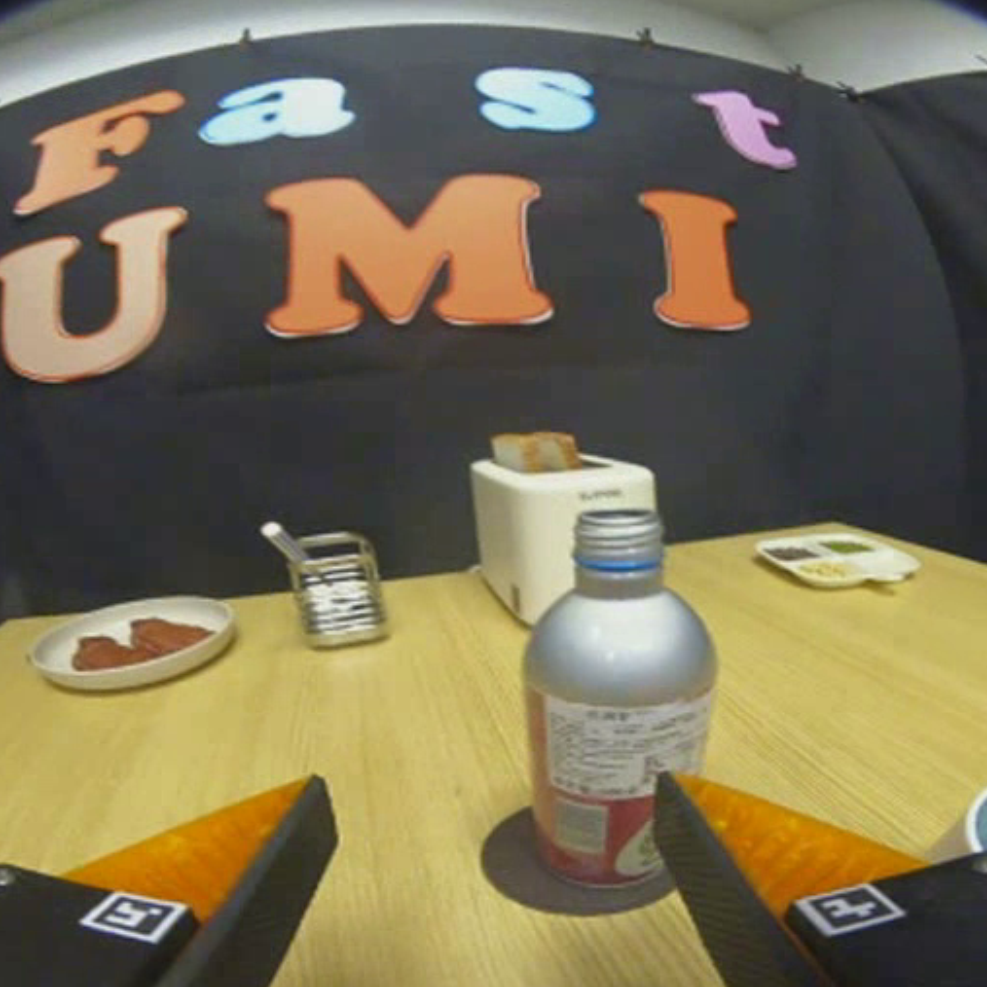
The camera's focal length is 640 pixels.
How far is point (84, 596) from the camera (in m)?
0.70
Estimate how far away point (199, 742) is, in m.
0.36
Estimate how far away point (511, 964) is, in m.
0.19
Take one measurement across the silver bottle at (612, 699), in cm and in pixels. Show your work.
Physical size ≈ 6.2 cm
Edges: (526, 699), (711, 699)
Size in the image = 711 - 526 = 185 px
